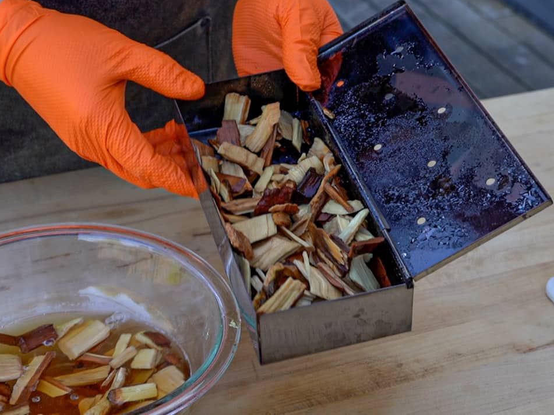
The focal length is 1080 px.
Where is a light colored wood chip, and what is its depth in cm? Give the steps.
Pixel: (84, 376)
Opposite edges: (57, 380), (109, 372)
Size in the image = √((109 − 57)² + (380 − 372)²) = 53 px
Physical size ≈ 3.5 cm
Depth = focal length × physical size / size in the image = 1080 × 3.5 / 53 = 71.3 cm
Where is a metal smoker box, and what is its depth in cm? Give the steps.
Pixel: (386, 169)
Opposite edges: (330, 347), (422, 26)
Size in the image = √((422 − 330)² + (347 − 26)²) = 334 px
Physical size ≈ 23.6 cm
Depth = focal length × physical size / size in the image = 1080 × 23.6 / 334 = 76.3 cm
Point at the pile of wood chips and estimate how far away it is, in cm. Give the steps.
Pixel: (287, 210)
Opposite edges: (226, 95), (338, 295)
Size in the image = √((338 − 226)² + (295 − 95)²) = 229 px
Physical size ≈ 16.6 cm
Depth = focal length × physical size / size in the image = 1080 × 16.6 / 229 = 78.3 cm
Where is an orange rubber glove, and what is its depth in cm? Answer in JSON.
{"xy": [89, 89], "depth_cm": 82.4}
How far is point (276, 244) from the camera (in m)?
0.764
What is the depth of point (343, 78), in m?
0.833
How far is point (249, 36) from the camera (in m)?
0.947
